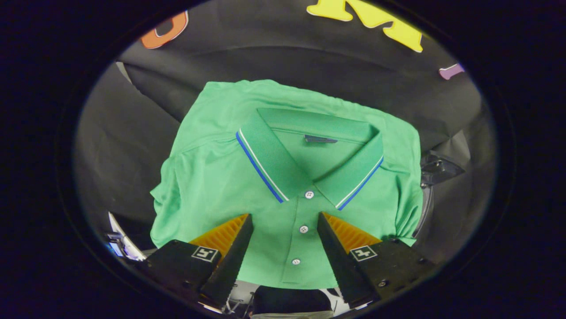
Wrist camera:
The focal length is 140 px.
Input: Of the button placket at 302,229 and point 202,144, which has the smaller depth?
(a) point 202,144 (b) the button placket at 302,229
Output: b
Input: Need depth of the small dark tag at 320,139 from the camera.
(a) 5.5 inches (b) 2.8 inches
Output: a
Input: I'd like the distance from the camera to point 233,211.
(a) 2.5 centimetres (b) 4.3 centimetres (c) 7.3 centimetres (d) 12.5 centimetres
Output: d
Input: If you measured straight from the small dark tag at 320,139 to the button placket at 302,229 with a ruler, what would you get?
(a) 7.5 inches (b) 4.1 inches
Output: b
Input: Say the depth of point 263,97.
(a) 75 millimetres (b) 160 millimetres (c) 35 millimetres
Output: b
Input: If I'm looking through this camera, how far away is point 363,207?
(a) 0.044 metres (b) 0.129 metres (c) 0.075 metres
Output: b
